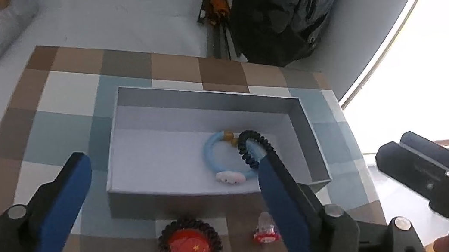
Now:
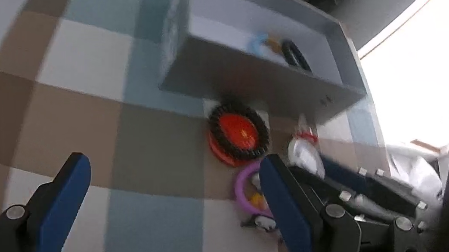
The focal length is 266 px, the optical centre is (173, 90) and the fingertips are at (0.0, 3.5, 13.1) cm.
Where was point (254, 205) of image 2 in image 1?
out of view
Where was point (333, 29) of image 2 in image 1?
[294, 106]
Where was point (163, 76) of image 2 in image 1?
[110, 211]
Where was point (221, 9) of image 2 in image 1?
[167, 120]
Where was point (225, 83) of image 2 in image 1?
[171, 208]
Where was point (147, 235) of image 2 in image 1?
out of view
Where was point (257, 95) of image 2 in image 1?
[208, 206]
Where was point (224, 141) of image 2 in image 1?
out of view
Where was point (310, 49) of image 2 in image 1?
[273, 131]
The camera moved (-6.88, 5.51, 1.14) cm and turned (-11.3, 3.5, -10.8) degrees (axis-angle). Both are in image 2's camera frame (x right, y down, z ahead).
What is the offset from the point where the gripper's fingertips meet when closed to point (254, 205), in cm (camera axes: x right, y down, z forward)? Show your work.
Match in image 1: out of view, so can't triangulate
Depth by eye ≈ 16.7 cm
Right of the camera ≈ 5.6 cm
Down from the camera ≈ 8.0 cm
Offset = (right, down, depth) − fingertips = (5.6, 8.0, 16.7) − (0.0, 3.5, 13.1) = (5.6, 4.5, 3.6) cm
Is that point where the fingertips would close? no
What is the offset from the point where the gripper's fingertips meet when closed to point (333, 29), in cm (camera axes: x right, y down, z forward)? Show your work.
Match in image 1: (294, 106)
Lens distortion: too large to triangulate
Depth by eye ≈ 25.0 cm
Right of the camera ≈ 17.8 cm
Down from the camera ≈ -6.8 cm
Offset = (right, down, depth) − fingertips = (17.8, -6.8, 25.0) − (0.0, 3.5, 13.1) = (17.8, -10.3, 11.9) cm
Is that point where the fingertips would close? no
